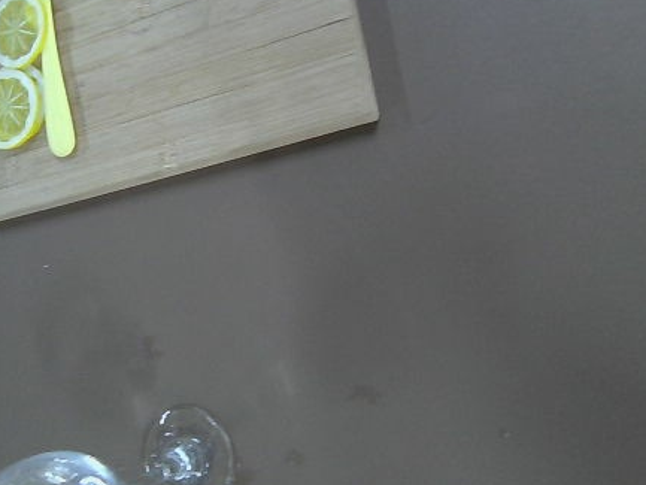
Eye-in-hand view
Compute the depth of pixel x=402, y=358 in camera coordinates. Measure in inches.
Somewhere near 17.0 inches.
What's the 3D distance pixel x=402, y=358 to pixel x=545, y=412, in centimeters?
Just about 8.8 centimeters.
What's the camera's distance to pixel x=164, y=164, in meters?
0.468 meters from the camera.
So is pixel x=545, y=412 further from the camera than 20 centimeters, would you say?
yes
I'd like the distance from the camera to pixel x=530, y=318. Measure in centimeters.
About 40.8 centimeters from the camera.
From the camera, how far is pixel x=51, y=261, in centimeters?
The camera is 51.4 centimeters from pixel x=51, y=261.
